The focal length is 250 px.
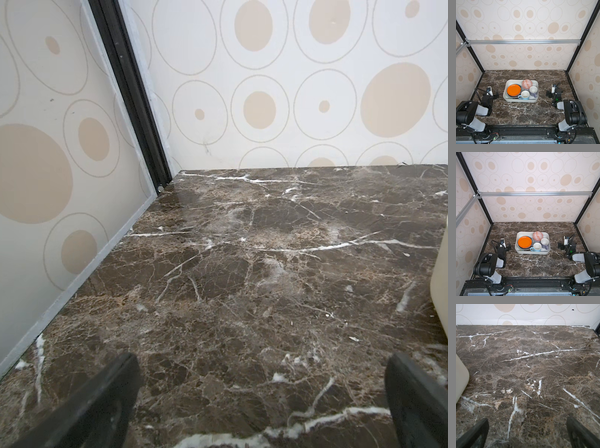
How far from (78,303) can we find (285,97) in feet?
1.31

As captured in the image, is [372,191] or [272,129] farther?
[272,129]

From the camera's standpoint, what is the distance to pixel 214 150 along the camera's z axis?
50.3cm

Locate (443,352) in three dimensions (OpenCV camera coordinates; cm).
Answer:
(16.9, 9.3, 16.9)

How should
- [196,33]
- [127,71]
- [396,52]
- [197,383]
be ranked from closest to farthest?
1. [197,383]
2. [396,52]
3. [196,33]
4. [127,71]

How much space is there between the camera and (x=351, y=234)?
289 mm

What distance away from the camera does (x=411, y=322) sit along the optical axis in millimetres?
192

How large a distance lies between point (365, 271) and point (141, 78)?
1.512ft

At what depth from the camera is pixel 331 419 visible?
15.8cm

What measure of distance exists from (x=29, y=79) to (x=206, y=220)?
25.6 cm

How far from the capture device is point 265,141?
1.531ft

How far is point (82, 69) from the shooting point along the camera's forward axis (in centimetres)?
40.0

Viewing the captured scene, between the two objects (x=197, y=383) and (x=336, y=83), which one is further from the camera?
(x=336, y=83)

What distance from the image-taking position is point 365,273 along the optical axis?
0.24 m

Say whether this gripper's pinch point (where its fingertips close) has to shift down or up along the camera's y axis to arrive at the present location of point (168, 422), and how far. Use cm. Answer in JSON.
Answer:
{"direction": "down", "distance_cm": 7.8}

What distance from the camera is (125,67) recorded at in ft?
1.46

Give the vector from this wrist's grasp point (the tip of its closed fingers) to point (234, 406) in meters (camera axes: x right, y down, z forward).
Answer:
(-0.005, 0.070, 0.086)

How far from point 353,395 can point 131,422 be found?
15.7 centimetres

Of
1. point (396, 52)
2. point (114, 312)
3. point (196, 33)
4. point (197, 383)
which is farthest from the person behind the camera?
point (196, 33)

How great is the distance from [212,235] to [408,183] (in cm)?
30.6

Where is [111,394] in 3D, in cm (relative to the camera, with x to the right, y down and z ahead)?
(-3.4, 4.9, 8.4)

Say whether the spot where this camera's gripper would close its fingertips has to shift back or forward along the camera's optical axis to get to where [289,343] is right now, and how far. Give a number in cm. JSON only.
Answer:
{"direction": "forward", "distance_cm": 11.1}

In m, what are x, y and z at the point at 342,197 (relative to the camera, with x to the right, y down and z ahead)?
(0.177, -0.037, 0.353)

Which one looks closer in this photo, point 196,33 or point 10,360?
point 10,360

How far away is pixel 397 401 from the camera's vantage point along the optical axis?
0.08m

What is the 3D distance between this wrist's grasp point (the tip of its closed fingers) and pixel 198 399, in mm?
122

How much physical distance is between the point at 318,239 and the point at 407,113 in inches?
10.97
